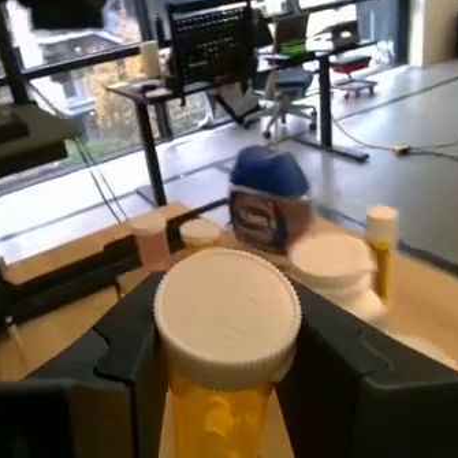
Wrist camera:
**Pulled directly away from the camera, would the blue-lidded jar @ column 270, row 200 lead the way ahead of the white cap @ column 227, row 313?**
yes

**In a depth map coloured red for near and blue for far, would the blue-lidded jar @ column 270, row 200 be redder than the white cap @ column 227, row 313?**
no

